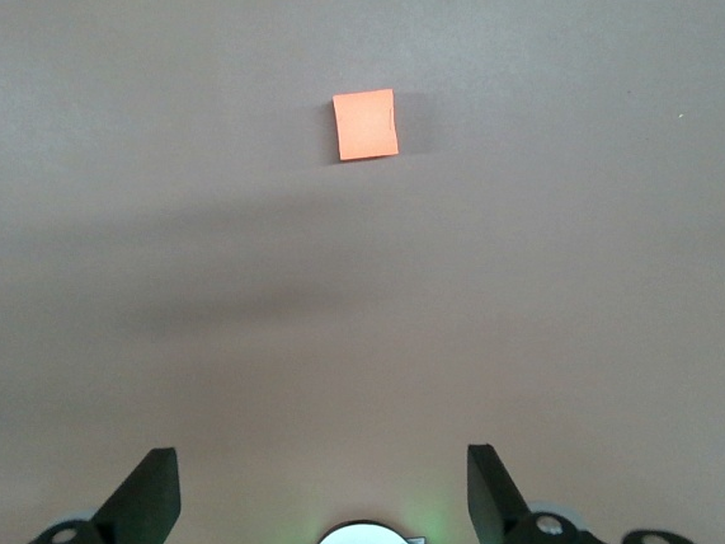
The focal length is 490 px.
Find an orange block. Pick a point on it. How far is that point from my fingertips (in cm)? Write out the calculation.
Where the fingertips would meet: pixel (323, 453), depth ≈ 16.4 cm
Orange block: pixel (366, 113), depth ≈ 51.2 cm
Ahead = object depth - fingertip depth = 51.2 - 16.4 = 34.8 cm
Right of the fingertips ≈ 2.1 cm
Down from the fingertips ≈ -22.7 cm
Straight-line distance = √(ahead² + right² + down²) = √(34.8² + 2.1² + (-22.7)²) = 41.6 cm
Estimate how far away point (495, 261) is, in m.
0.59
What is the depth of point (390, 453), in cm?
67.3
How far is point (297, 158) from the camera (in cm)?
55.4
